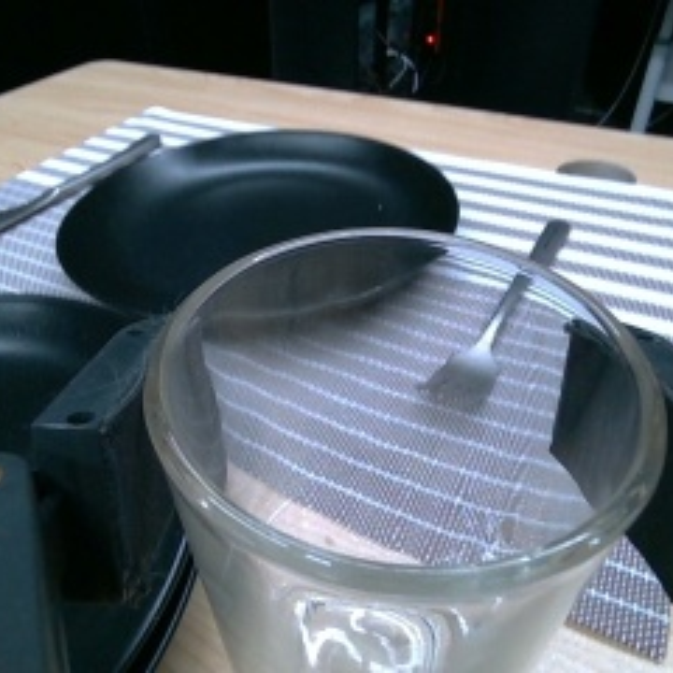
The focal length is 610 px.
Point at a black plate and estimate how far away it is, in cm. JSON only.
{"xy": [228, 194], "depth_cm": 38.1}
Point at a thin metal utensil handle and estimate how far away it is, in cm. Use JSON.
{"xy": [1, 220], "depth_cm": 37.9}
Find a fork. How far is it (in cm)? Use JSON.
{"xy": [458, 385], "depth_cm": 11.7}
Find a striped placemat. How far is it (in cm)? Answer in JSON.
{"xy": [632, 259], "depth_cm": 32.1}
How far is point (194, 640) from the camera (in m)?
0.178
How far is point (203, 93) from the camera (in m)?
0.565
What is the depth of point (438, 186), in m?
0.342
